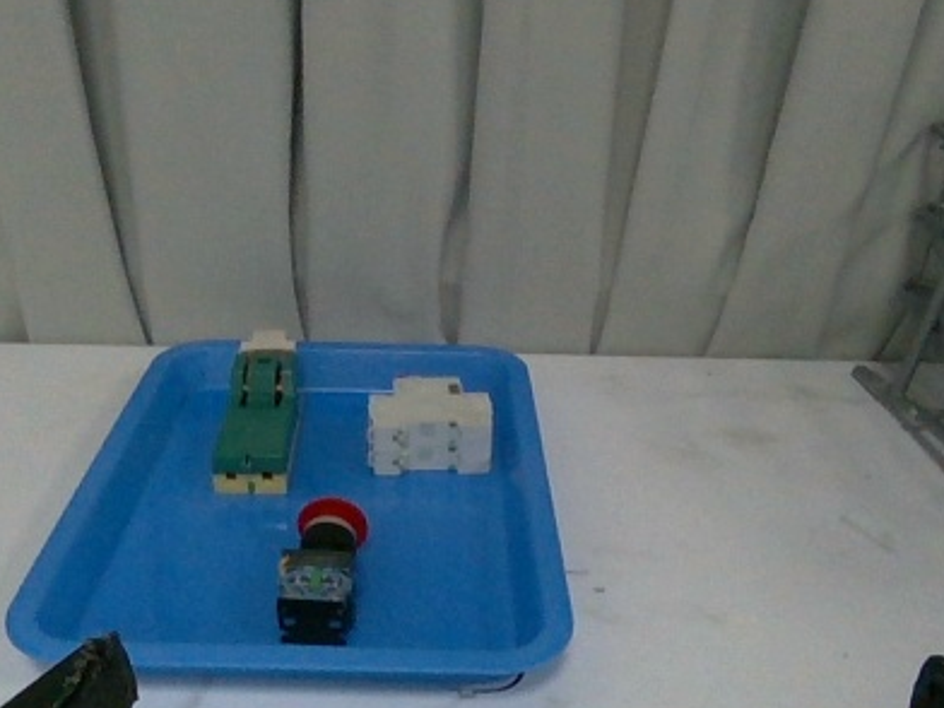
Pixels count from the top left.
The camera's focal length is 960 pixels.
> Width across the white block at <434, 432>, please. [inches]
The white block at <434, 432>: about 3.0 in.
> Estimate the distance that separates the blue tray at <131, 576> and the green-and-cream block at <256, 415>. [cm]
Roughly 14.6 cm.
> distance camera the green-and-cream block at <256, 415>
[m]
Estimated at 0.624 m.
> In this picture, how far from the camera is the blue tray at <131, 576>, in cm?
Its depth is about 52.3 cm.
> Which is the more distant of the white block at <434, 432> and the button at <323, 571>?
The white block lies farther out.
